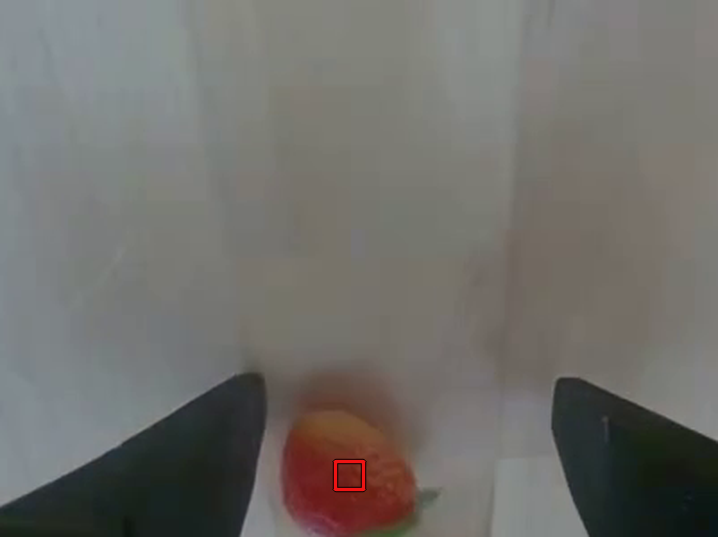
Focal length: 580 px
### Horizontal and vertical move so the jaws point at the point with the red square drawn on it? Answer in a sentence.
Shift 1.1 centimeters to the left and 0.2 centimeters down.

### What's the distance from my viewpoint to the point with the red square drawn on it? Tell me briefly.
Somewhere near 9.7 centimeters.

